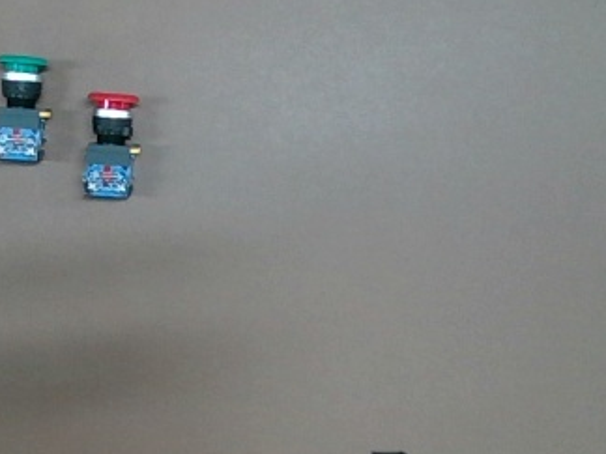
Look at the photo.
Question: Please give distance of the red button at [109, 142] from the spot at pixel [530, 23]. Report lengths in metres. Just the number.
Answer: 0.332

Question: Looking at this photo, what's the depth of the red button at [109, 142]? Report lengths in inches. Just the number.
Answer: 20.5

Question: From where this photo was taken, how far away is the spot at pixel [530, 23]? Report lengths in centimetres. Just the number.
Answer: 57.3

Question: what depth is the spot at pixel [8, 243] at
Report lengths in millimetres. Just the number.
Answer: 540

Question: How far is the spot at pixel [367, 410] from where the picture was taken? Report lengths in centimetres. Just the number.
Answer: 58.9

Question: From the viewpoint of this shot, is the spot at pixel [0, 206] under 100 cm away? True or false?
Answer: true

